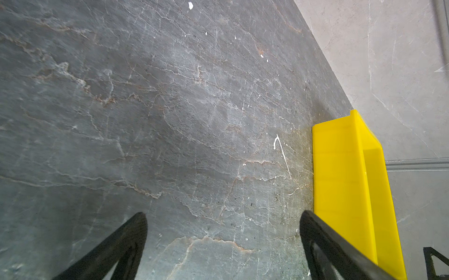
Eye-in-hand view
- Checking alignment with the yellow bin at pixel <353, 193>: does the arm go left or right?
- The yellow bin at pixel <353, 193> is positioned to the gripper's right.
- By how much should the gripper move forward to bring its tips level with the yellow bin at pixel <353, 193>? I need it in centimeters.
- The forward offset of the yellow bin at pixel <353, 193> from the gripper's fingertips along the approach axis is 10.8cm.
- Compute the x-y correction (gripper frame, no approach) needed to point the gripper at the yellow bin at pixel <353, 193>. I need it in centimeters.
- The in-plane displacement from the gripper axis to the yellow bin at pixel <353, 193> amounts to 19.3cm right and 8.7cm down.
